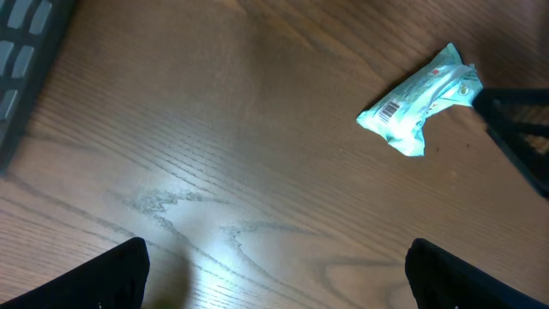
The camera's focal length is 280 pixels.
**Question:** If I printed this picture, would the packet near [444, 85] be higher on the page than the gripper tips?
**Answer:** Yes.

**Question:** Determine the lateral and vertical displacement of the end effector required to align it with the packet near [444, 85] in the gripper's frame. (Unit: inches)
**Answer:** Just 6.3 inches right and 0.6 inches up.

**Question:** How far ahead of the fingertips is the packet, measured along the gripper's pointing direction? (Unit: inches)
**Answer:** 7.6 inches forward.

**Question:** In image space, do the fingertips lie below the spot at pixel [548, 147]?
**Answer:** Yes.

